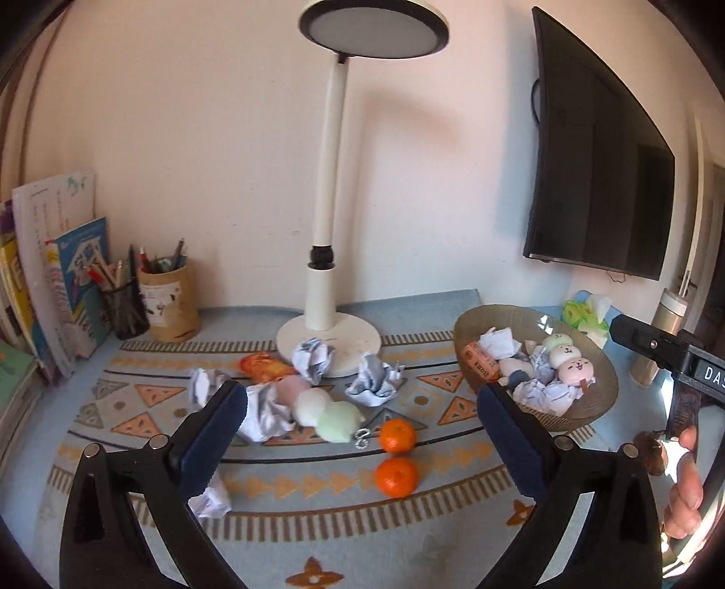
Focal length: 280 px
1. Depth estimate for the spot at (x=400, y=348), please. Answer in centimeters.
43.6 cm
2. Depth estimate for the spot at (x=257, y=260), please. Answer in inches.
17.6 in
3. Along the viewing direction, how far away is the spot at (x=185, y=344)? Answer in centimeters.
38.2 cm
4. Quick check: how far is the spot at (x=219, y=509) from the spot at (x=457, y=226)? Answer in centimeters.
55.0 cm
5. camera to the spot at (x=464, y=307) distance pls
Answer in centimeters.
54.1 cm
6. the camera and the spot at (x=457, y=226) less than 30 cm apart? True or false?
false
